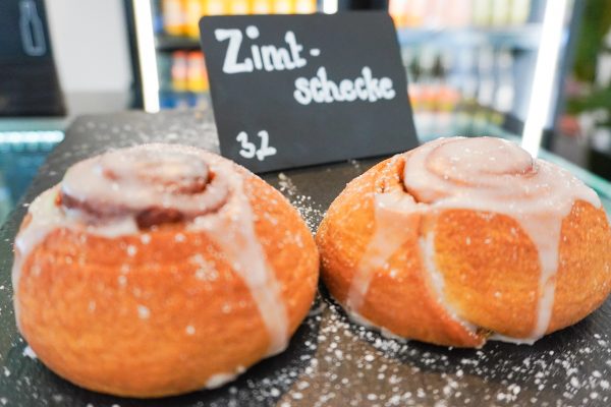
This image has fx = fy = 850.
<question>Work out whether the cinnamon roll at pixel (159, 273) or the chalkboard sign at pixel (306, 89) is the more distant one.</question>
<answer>I'd go with the chalkboard sign.</answer>
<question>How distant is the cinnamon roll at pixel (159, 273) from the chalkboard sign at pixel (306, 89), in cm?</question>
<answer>Approximately 18.2 centimetres.</answer>
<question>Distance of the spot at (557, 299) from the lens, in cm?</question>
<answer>Somewhere near 31.4 centimetres.</answer>
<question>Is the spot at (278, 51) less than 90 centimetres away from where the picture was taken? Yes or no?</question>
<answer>yes</answer>
